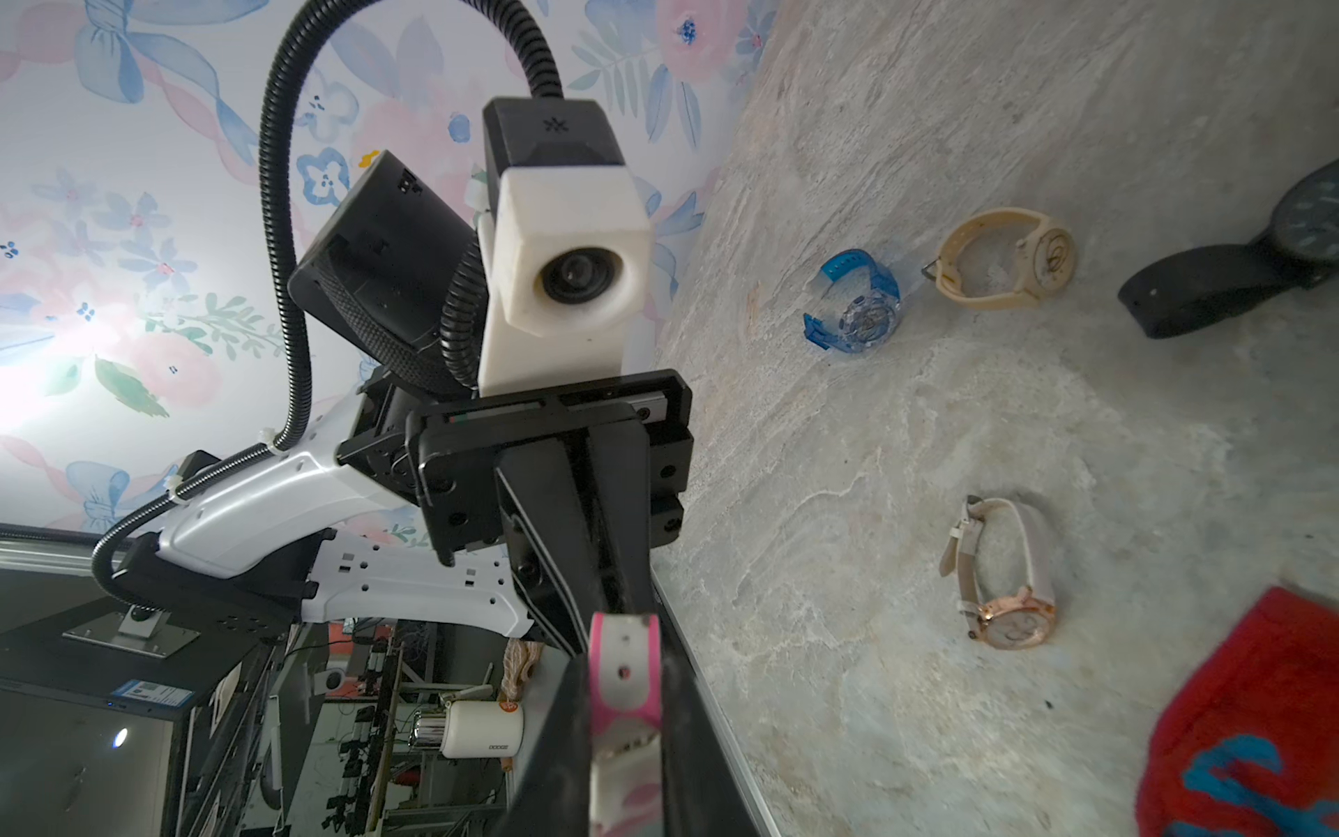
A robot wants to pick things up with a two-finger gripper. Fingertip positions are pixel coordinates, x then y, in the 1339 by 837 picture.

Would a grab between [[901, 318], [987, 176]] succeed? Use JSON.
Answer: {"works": false, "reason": "slips"}

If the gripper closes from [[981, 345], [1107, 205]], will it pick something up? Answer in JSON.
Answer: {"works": true}

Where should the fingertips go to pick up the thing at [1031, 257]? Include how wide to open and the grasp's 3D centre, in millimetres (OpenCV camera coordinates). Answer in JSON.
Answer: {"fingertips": [[955, 326], [1046, 196]], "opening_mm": 73, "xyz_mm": [206, -82, 269]}

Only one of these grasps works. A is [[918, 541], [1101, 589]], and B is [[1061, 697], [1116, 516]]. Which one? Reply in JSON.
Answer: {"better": "A", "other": "misses"}

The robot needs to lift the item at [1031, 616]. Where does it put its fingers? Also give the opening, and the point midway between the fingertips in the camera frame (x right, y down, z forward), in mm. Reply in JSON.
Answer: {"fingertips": [[1002, 670], [1008, 480]], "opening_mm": 86, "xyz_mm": [183, 71, 234]}

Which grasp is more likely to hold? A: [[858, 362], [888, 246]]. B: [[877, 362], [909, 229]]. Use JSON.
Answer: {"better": "A", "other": "slips"}

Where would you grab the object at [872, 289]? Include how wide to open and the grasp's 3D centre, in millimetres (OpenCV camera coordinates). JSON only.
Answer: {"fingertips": [[819, 361], [884, 245]], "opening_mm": 90, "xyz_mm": [163, -81, 362]}

